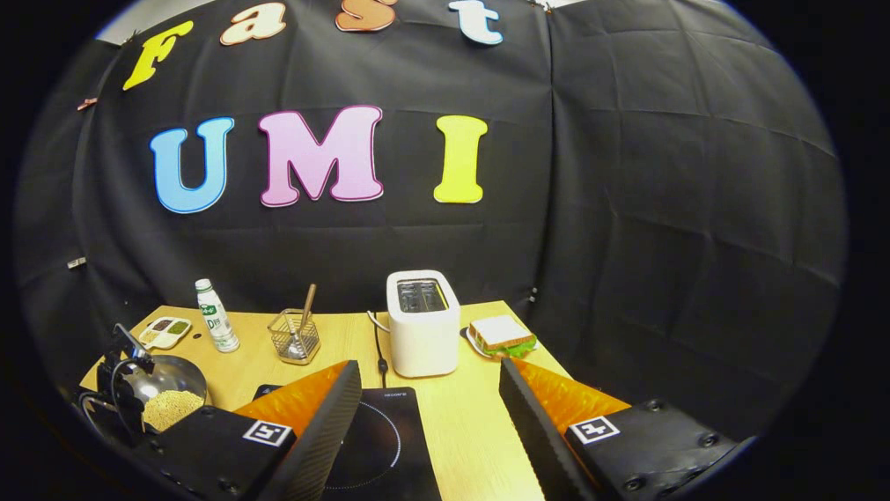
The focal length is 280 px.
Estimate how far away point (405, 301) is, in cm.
50.3
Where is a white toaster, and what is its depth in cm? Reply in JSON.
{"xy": [417, 288], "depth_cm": 56.3}
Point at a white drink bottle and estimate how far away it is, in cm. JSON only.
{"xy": [226, 341], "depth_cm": 49.5}
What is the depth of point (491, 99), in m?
0.82
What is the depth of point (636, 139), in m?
0.63
